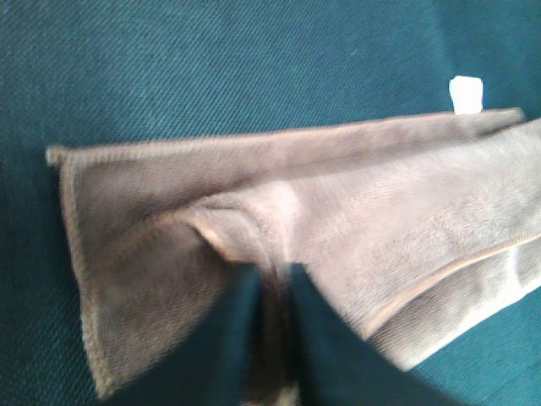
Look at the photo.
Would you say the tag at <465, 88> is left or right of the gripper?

right

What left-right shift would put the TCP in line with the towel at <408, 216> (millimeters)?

right 79

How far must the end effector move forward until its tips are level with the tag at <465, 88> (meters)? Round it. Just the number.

0.21

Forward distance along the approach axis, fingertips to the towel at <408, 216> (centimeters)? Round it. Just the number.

11

